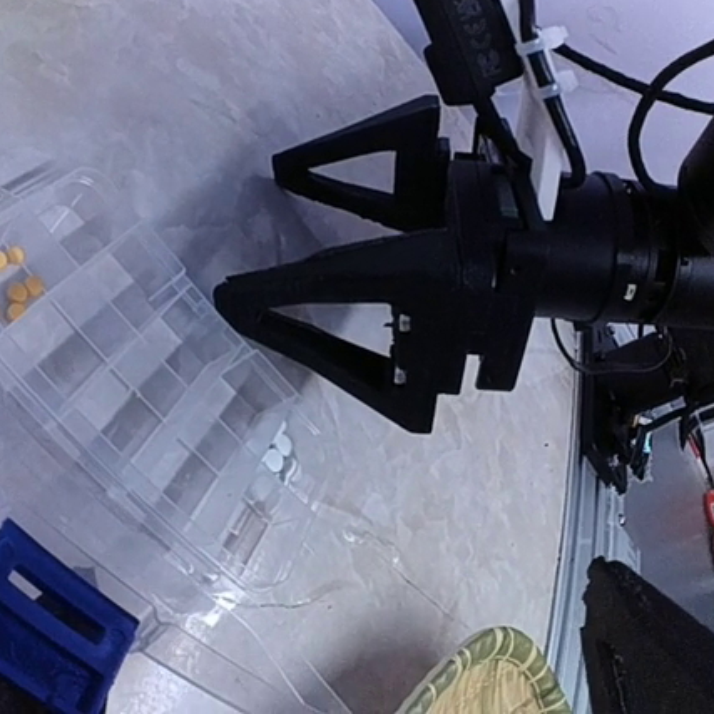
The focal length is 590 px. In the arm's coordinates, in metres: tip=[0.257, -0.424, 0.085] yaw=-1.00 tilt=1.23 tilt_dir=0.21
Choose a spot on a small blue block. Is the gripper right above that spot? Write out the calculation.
Small blue block: pixel (61, 642)
Spot straight below the gripper: (143, 624)
Error right in the image: about -0.048 m
Error up in the image: about -0.011 m
Image right, in the arm's axes = (cos(yaw), sin(yaw)) = (cos(-1.00), sin(-1.00)) = (0.540, -0.841)
Image up, in the arm's axes = (-sin(yaw), cos(yaw)) = (0.841, 0.540)
Move = error right * image right + error up * image up = -0.048 * (0.540, -0.841) + (-0.011) * (0.841, 0.540) = (-0.035, 0.034) m
Target = tip + move = (0.257, -0.424) + (-0.035, 0.034) = (0.222, -0.390) m
Length of the move = sqrt((-0.035)^2 + 0.034^2) = 0.049 m
Lined up (within 0.02 m)? 0.049 >= 0.02, so no
